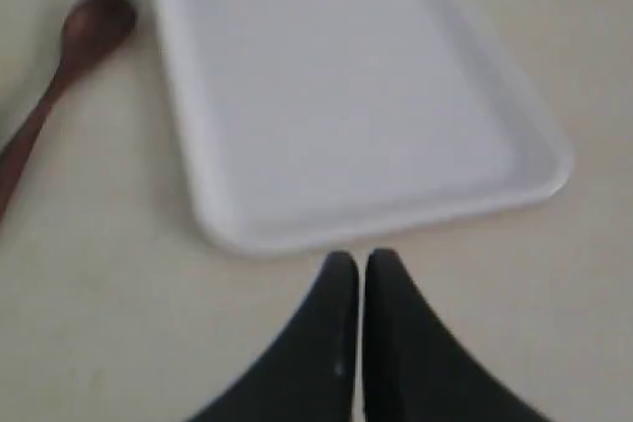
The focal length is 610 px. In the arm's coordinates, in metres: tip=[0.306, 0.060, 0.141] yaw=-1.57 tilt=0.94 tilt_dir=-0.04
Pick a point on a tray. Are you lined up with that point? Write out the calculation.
Tray: pixel (350, 105)
Spot straight below the gripper: (332, 420)
Offset right in the image ≈ 0.005 m
Offset up in the image ≈ 0.161 m
Image right, in the arm's axes = (cos(yaw), sin(yaw)) = (cos(-1.57), sin(-1.57)) = (0.001, -1.000)
Image up, in the arm's axes = (-sin(yaw), cos(yaw)) = (1.000, 0.001)
Move = offset right × image right + offset up × image up = 0.005 × (0.001, -1.000) + 0.161 × (1.000, 0.001) = (0.161, -0.005) m
Target = tip + move = (0.306, 0.060) + (0.161, -0.005) = (0.467, 0.055) m
Length of the move = √(0.161² + (-0.005)²) = 0.161 m
Lined up (within 0.02 m)? 0.161 ≥ 0.02, so no
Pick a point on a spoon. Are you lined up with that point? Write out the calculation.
Spoon: pixel (103, 19)
Spot straight below the gripper: (332, 420)
Offset right in the image ≈ -0.137 m
Offset up in the image ≈ 0.206 m
Image right, in the arm's axes = (cos(yaw), sin(yaw)) = (cos(-1.57), sin(-1.57)) = (0.001, -1.000)
Image up, in the arm's axes = (-sin(yaw), cos(yaw)) = (1.000, 0.001)
Move = offset right × image right + offset up × image up = -0.137 × (0.001, -1.000) + 0.206 × (1.000, 0.001) = (0.206, 0.137) m
Target = tip + move = (0.306, 0.060) + (0.206, 0.137) = (0.512, 0.197) m
Length of the move = √(0.206² + 0.137²) = 0.247 m
Lined up (within 0.02 m)? 0.247 ≥ 0.02, so no
